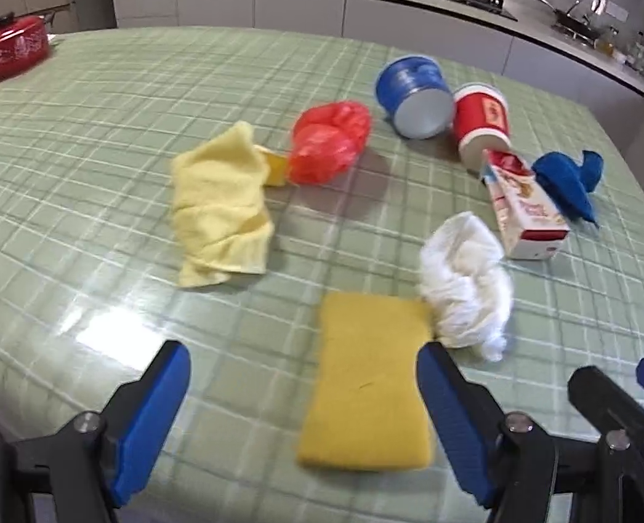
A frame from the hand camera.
<question>how far the glossy checked tablecloth seen at (63, 198) from the blue cloth seen at (567, 183)
Measure in cm. Leave out the unit.</question>
<answer>46.6</answer>
<question>how far the spot at (103, 146) from the red lidded pot seen at (14, 48)
Measure in cm. Leave out the unit.</question>
<answer>46.5</answer>
<question>how far the soft yellow cloth seen at (221, 211) from the matt yellow sponge seen at (367, 395)
Measure in cm. Leave out the unit.</question>
<answer>14.4</answer>
<question>how far the spot at (363, 498) from the printed paper carton seen at (524, 205)
Measure in cm. Leave out the unit.</question>
<answer>24.1</answer>
<question>how far the spot at (590, 191) from the spot at (349, 444)
Measure in cm. Leave out the unit.</question>
<answer>35.3</answer>
